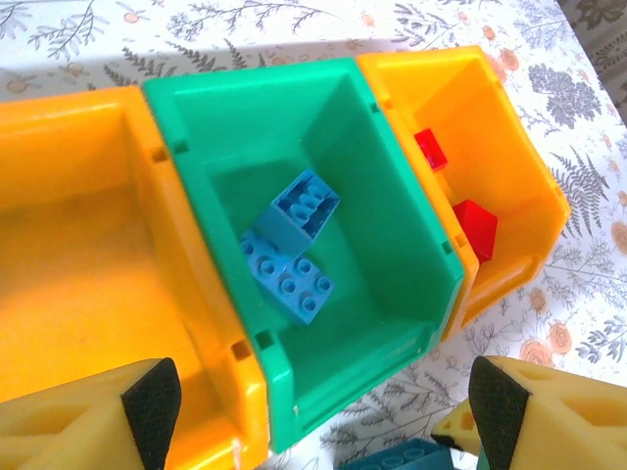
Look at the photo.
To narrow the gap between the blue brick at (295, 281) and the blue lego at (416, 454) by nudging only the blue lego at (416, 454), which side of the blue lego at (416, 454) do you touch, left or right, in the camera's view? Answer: right
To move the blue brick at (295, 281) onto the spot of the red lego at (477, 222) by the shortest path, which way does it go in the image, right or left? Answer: right
